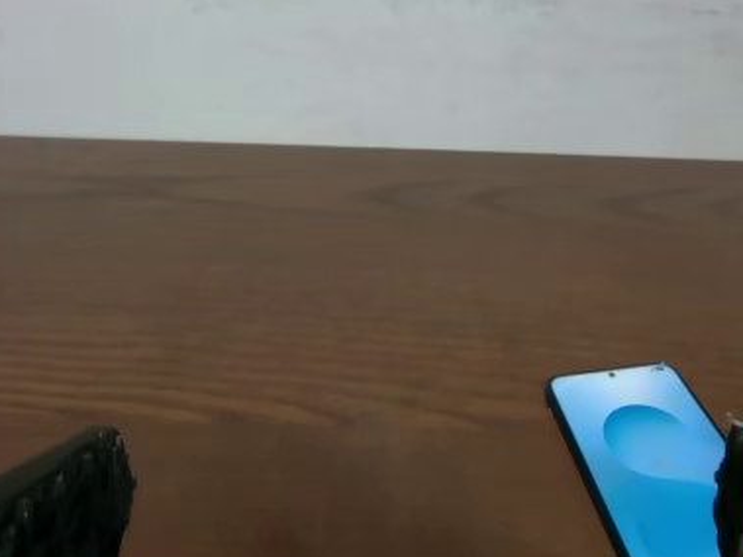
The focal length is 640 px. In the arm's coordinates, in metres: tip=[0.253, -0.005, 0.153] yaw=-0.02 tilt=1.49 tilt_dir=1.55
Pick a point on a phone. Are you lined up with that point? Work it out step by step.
Phone: at (642, 436)
Spot straight below the gripper: below the image
Error right in the image: about 0.107 m
Error up in the image: about 0.157 m
Image right, in the arm's axes = (cos(yaw), sin(yaw)) = (cos(-0.02), sin(-0.02)) = (1.000, -0.020)
Image up, in the arm's axes = (-sin(yaw), cos(yaw)) = (0.020, 1.000)
Move = error right * image right + error up * image up = 0.107 * (1.000, -0.020) + 0.157 * (0.020, 1.000) = (0.110, 0.155) m
Target = tip + move = (0.253, -0.005) + (0.110, 0.155) = (0.363, 0.150) m
Distance to move = sqrt(0.110^2 + 0.155^2) = 0.190 m
Lined up (within 0.02 m)? 0.190 >= 0.02, so no
